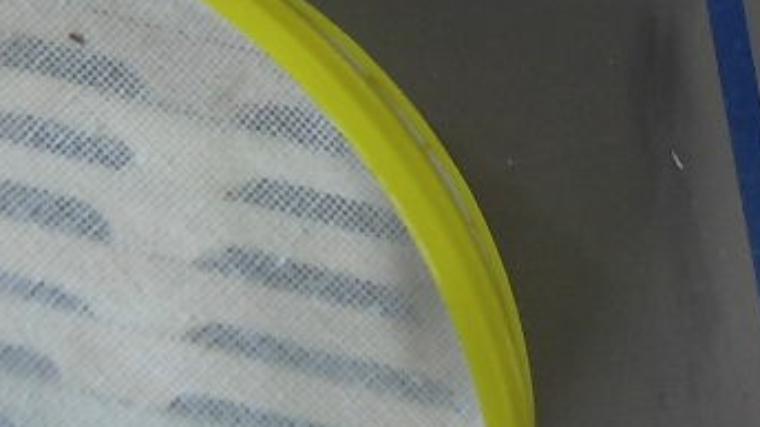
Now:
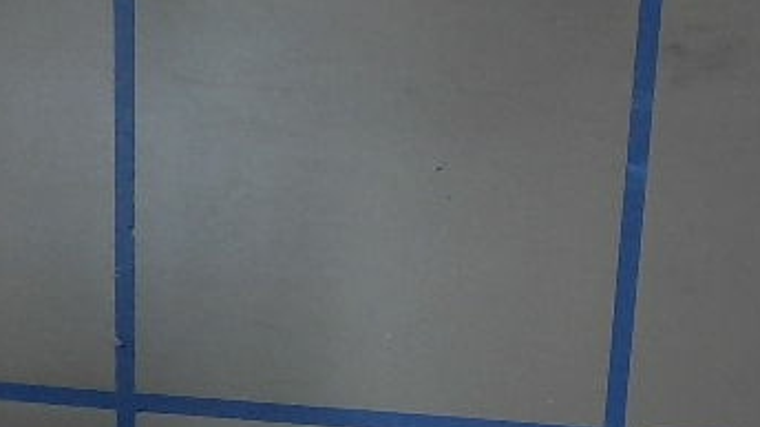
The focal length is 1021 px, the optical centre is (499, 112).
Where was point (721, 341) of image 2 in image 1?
out of view
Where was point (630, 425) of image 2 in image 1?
out of view
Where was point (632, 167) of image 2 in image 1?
out of view
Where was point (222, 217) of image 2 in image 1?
out of view
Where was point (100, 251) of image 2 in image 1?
out of view
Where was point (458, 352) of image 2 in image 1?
out of view
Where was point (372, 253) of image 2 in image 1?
out of view
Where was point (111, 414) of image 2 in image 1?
out of view
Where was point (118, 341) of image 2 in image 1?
out of view
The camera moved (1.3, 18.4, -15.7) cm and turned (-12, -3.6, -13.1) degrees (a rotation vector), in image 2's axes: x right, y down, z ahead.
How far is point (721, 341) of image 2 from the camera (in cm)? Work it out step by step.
In image 1: out of view, so can't triangulate
Depth ≈ 48.7 cm
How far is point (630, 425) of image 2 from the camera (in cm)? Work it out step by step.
In image 1: out of view, so can't triangulate
Depth ≈ 49.7 cm
